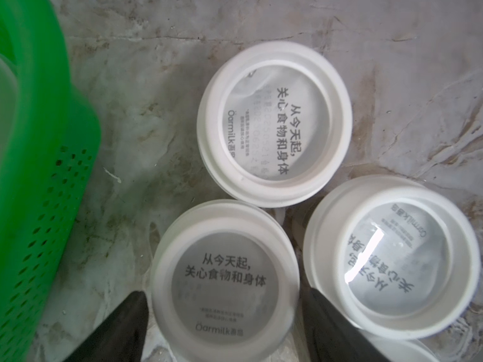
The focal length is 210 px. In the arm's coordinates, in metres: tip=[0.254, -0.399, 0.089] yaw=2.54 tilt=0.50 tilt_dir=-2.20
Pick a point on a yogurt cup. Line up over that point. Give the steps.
Yogurt cup: pixel (275, 122)
Going straight down, the gripper lands at: (223, 250)
Gap right in the picture: about 0.025 m
Gap up in the picture: about 0.075 m
Picture right, in the arm's axes = (cos(yaw), sin(yaw)) = (cos(2.54), sin(2.54)) = (-0.824, 0.566)
Picture up, in the arm's axes = (-sin(yaw), cos(yaw)) = (-0.566, -0.824)
Move = gap right * picture right + gap up * picture up = 0.025 * (-0.824, 0.566) + 0.075 * (-0.566, -0.824) = (-0.063, -0.048) m
New position = tip + move = (0.254, -0.399) + (-0.063, -0.048) = (0.191, -0.447) m
Length of the move = sqrt((-0.063)^2 + (-0.048)^2) = 0.079 m
Lined up before moving (within 0.02 m)? 0.079 >= 0.02, so no
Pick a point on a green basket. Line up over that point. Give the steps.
Green basket: pixel (3, 15)
Going straight down, the gripper lands at: (223, 250)
Gap right in the picture: about -0.076 m
Gap up in the picture: about 0.103 m
Picture right, in the arm's axes = (cos(yaw), sin(yaw)) = (cos(2.54), sin(2.54)) = (-0.824, 0.566)
Picture up, in the arm's axes = (-sin(yaw), cos(yaw)) = (-0.566, -0.824)
Move = gap right * picture right + gap up * picture up = -0.076 * (-0.824, 0.566) + 0.103 * (-0.566, -0.824) = (0.004, -0.128) m
New position = tip + move = (0.254, -0.399) + (0.004, -0.128) = (0.258, -0.527) m
Length of the move = sqrt(0.004^2 + (-0.128)^2) = 0.128 m
Lined up before moving (within 0.02 m)? 0.128 >= 0.02, so no
